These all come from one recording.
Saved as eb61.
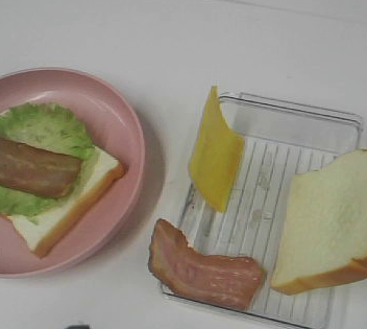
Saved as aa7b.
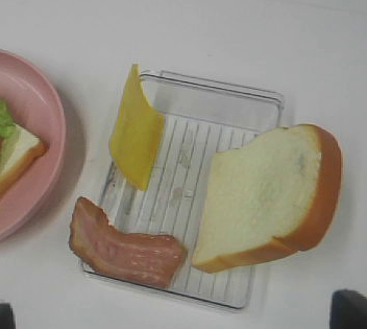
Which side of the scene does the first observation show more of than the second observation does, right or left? Left.
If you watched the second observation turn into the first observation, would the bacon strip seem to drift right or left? Right.
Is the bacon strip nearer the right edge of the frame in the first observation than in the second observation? Yes.
